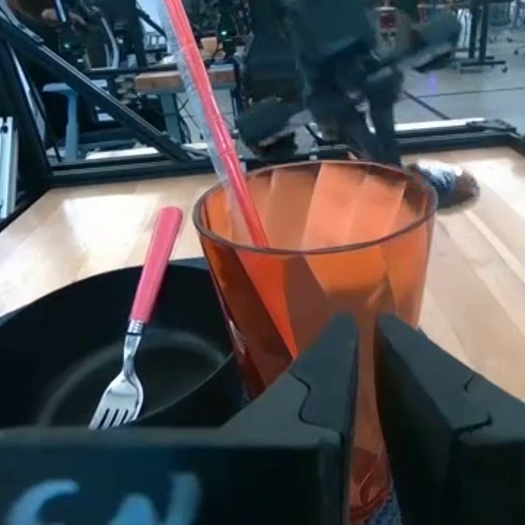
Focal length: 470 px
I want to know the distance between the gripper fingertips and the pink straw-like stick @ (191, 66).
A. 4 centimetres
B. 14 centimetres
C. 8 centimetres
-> B.
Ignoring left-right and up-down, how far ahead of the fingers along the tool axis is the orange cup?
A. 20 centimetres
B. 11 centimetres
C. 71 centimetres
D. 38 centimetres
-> B.
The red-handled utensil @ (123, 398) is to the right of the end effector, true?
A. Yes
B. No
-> B.
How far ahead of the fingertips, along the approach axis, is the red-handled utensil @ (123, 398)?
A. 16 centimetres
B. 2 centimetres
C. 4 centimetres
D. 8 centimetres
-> A.
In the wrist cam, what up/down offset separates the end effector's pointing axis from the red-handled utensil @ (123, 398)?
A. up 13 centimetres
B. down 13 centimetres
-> B.
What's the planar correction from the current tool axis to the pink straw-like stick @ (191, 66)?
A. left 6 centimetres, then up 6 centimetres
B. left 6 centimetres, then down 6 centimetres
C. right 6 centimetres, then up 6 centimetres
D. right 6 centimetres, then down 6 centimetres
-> A.
